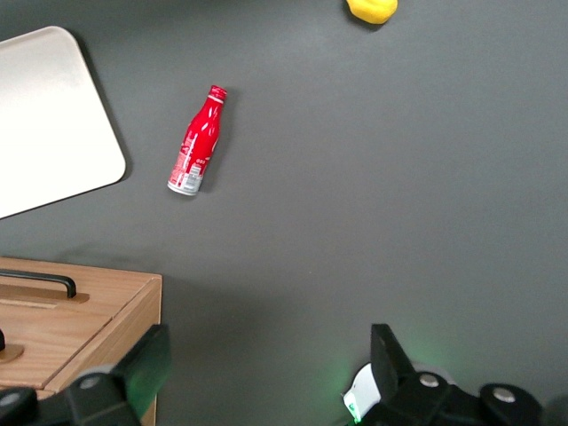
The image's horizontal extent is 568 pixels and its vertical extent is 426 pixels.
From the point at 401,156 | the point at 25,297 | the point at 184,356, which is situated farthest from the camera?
the point at 184,356

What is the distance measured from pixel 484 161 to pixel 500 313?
31.5cm

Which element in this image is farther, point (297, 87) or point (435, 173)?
point (435, 173)

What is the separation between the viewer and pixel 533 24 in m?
0.58

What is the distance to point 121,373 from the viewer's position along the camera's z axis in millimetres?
106

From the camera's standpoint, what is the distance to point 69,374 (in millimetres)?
357

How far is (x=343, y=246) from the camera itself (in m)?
0.65

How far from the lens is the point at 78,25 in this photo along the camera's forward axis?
1.844 feet

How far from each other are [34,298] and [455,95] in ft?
2.48

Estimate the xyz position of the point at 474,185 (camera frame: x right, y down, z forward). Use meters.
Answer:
(0.348, -0.052, 0.634)

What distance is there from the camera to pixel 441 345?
27.63 inches

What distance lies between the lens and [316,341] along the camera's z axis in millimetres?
690

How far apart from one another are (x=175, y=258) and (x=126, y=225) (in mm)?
107

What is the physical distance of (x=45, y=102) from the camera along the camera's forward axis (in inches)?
22.85

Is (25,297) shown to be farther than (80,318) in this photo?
Yes

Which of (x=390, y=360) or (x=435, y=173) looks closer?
(x=390, y=360)

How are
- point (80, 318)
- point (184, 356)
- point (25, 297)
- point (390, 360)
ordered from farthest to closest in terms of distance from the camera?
point (184, 356) > point (25, 297) > point (80, 318) > point (390, 360)

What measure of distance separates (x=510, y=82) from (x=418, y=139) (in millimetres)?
188

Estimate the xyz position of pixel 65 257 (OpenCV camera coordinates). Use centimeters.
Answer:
(-41.9, 8.3, 63.7)

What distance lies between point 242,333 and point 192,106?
441 millimetres

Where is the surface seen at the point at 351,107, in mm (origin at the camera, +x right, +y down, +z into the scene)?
(112, -185, 597)

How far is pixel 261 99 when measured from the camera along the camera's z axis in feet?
1.94

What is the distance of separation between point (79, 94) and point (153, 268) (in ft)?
1.09
